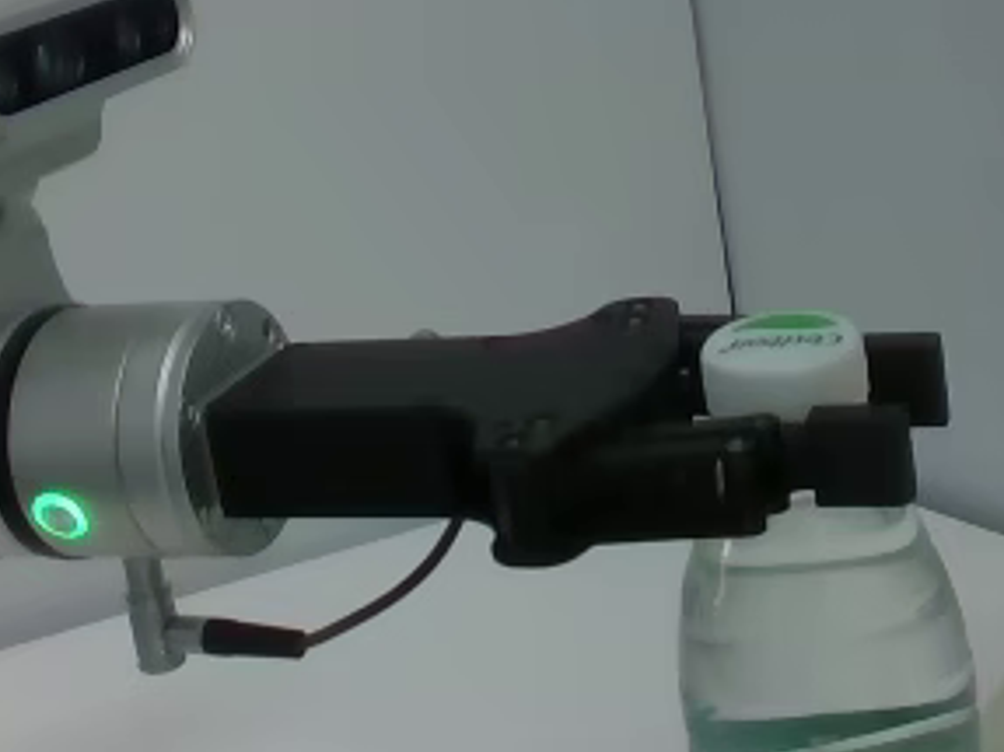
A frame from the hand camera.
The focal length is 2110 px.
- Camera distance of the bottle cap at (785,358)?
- The distance between the lens and the bottle cap at (785,358) is 0.431 m.
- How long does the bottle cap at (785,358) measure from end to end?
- Taking its longest dimension, the bottle cap at (785,358) measures about 0.033 m.
